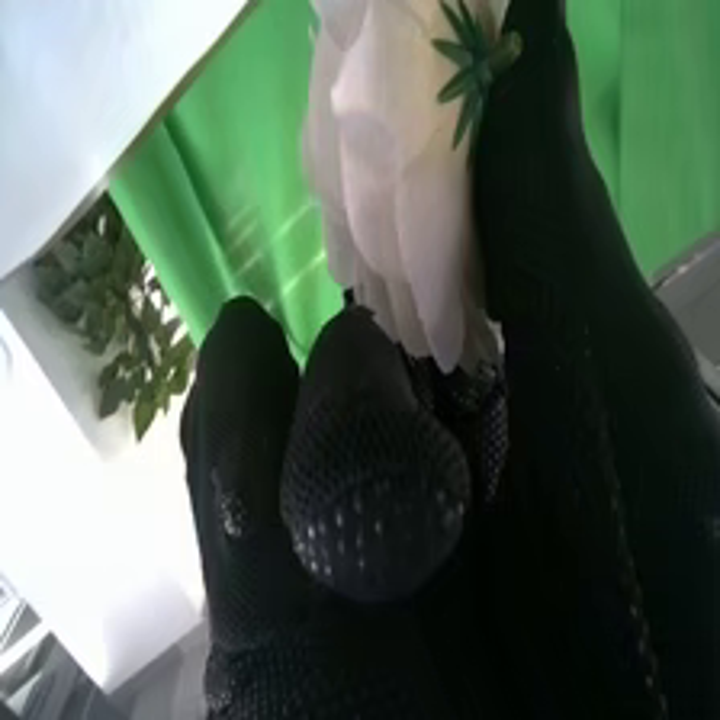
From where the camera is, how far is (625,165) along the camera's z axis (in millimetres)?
1070

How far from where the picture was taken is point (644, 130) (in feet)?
3.371

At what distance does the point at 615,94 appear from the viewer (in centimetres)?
101.8

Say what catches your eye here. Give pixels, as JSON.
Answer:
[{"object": "pale flower", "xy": [387, 178]}]

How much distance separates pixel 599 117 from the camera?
1.031 meters

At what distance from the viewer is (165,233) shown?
4.032ft

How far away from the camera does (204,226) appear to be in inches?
48.84
